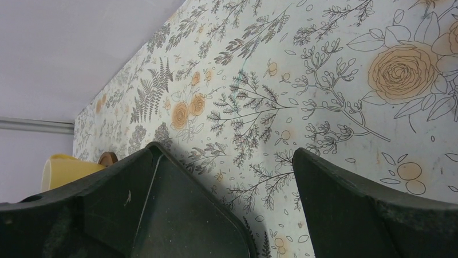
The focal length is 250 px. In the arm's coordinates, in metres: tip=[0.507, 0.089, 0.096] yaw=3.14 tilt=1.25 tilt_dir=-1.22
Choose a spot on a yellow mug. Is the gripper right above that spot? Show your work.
Yellow mug: at (65, 169)
Spot straight below the gripper: (300, 160)
Error right in the picture ≈ -0.414 m
Error up in the picture ≈ 0.003 m
Picture right, in the arm's axes = (cos(yaw), sin(yaw)) = (cos(3.14), sin(3.14)) = (-1.000, 0.002)
Picture up, in the arm's axes = (-sin(yaw), cos(yaw)) = (-0.002, -1.000)
Move = error right * picture right + error up * picture up = -0.414 * (-1.000, 0.002) + 0.003 * (-0.002, -1.000) = (0.414, -0.004) m
Target = tip + move = (0.507, 0.089) + (0.414, -0.004) = (0.921, 0.085) m
Length of the move = sqrt(0.414^2 + (-0.004)^2) = 0.414 m
Lined up (within 0.02 m)? 0.414 >= 0.02, so no
